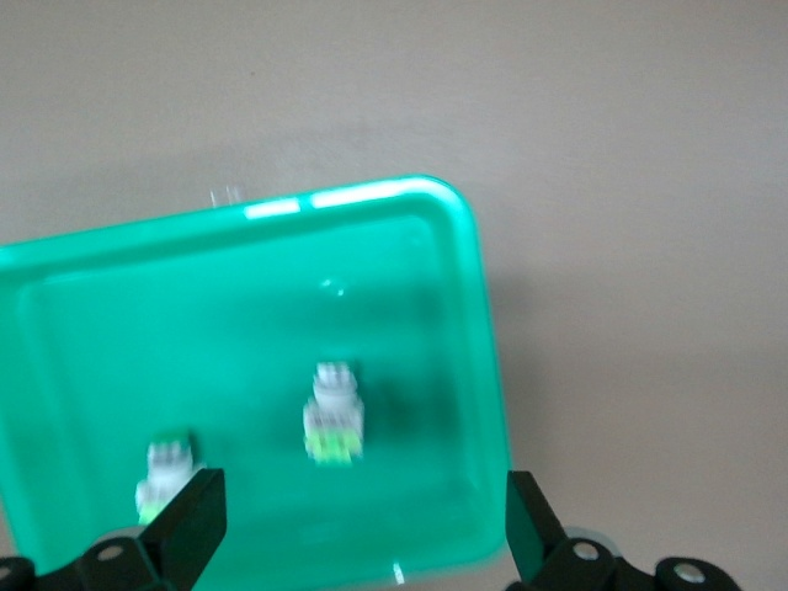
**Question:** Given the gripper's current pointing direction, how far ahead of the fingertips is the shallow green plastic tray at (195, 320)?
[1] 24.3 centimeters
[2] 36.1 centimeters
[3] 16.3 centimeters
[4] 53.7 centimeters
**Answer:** 3

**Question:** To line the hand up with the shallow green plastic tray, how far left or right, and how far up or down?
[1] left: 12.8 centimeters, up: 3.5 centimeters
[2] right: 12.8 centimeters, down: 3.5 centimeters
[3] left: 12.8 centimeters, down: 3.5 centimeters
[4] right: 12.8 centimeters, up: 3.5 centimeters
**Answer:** 1

